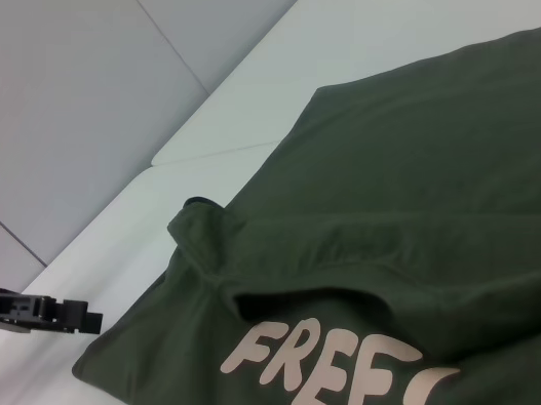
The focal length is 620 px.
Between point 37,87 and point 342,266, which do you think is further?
point 37,87

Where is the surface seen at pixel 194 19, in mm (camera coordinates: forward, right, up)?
(1046, -128, 309)

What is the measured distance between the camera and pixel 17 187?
85.5 cm

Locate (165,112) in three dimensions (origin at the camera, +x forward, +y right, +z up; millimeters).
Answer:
(1007, -170, 147)

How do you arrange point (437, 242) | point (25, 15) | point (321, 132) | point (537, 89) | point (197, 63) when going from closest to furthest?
1. point (437, 242)
2. point (537, 89)
3. point (321, 132)
4. point (25, 15)
5. point (197, 63)

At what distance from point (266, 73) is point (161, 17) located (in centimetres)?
21.0

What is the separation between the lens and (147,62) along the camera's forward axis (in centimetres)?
98.8

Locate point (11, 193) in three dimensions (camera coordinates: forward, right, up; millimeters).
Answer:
(849, -354, 13)

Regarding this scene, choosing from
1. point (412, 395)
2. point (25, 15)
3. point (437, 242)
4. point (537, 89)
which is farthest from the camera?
point (25, 15)

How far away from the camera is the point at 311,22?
3.298ft

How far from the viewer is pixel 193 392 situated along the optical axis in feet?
1.369

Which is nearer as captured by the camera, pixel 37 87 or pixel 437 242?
pixel 437 242

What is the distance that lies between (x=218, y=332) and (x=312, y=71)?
1.496ft

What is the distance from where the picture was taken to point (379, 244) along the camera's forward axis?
41.7 centimetres

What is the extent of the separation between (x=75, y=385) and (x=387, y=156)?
0.335m

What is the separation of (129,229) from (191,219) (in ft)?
0.697

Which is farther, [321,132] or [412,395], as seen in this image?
[321,132]

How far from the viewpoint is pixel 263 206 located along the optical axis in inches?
22.76

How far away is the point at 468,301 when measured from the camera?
0.285m

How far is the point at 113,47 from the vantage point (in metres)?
0.950

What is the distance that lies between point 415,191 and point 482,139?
0.059 metres

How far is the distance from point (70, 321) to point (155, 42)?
0.576 meters

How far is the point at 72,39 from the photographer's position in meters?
0.909
